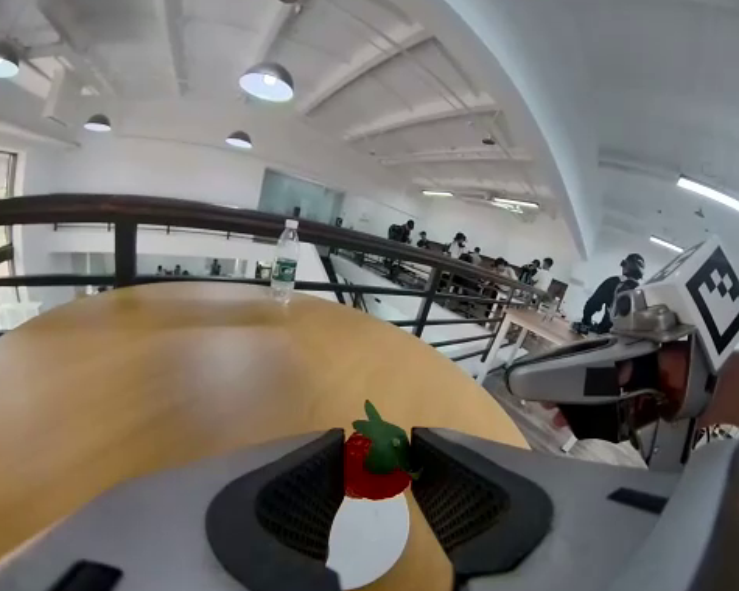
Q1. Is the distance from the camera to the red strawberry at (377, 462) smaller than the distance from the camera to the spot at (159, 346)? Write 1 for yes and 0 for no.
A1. 1

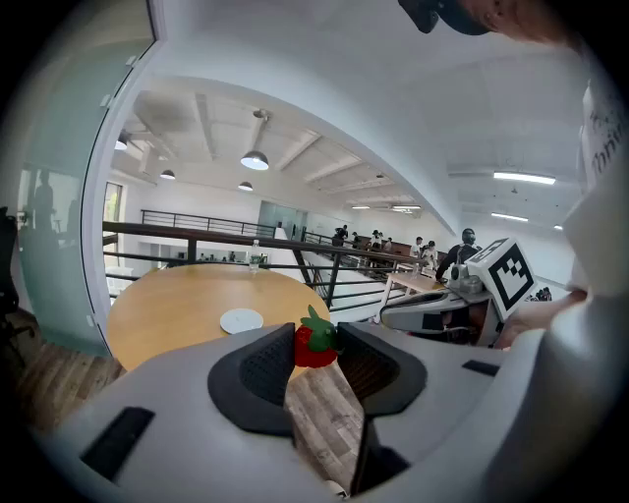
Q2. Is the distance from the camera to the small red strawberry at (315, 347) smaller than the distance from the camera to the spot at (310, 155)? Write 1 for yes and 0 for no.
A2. 1

